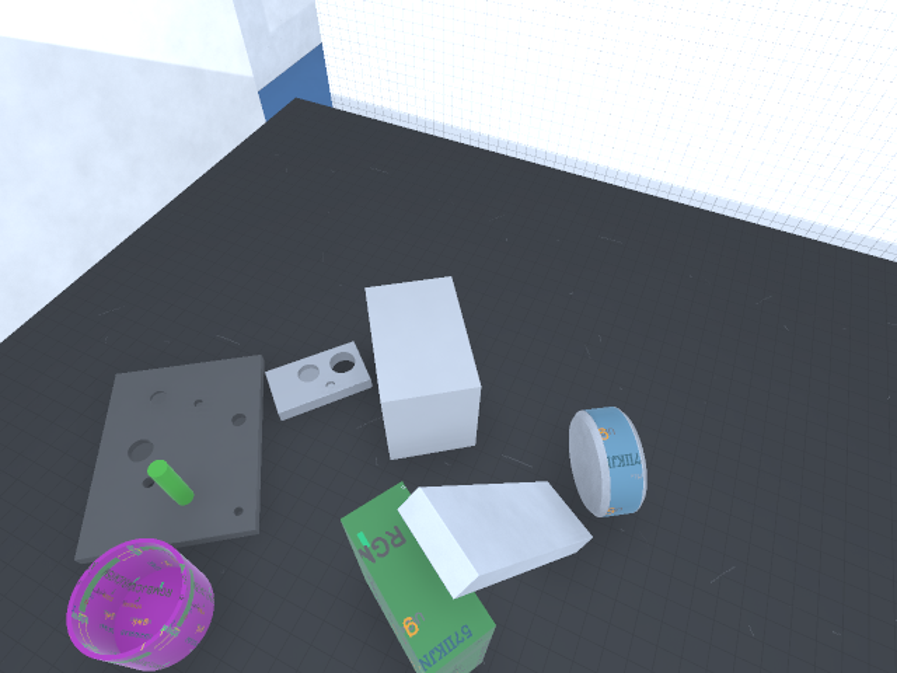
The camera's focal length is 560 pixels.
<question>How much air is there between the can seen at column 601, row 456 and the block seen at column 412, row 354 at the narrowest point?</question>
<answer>roughly 8.0 cm</answer>
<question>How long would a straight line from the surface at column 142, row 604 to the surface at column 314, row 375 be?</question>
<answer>roughly 22.9 cm</answer>
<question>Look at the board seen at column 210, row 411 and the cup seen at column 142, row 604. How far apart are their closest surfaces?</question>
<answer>roughly 1.3 cm</answer>
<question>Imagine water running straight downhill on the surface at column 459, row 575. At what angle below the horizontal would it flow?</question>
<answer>roughly 39°</answer>
